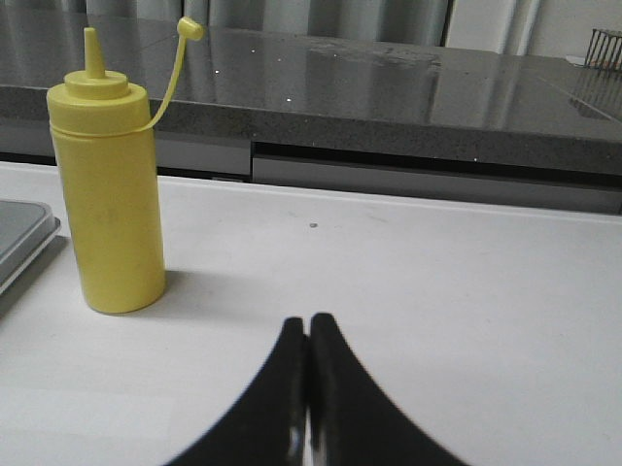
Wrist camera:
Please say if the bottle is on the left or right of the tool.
From the hand's current position, the bottle is to the left.
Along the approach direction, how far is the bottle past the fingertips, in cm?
The bottle lies ahead of the gripper tips, along the gripper axis, by 20.0 cm.
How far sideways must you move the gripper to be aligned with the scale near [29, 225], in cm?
The left/right displacement of the scale relative to the tool tip is 23.5 cm left.
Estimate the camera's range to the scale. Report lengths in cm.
From the viewpoint of this photo, the scale is 39.9 cm away.
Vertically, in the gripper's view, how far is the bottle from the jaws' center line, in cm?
Aligning the fingers with the bottle, as seen in the wrist camera, takes a vertical move of 2.3 cm up.
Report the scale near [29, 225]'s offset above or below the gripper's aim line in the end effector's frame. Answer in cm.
The up/down move of the end effector in its own frame that lines it up with the scale near [29, 225] is 7.2 cm down.
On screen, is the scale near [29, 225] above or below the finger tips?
In the frame, the scale near [29, 225] is above the finger tips.
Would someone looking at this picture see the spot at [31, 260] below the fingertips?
No.
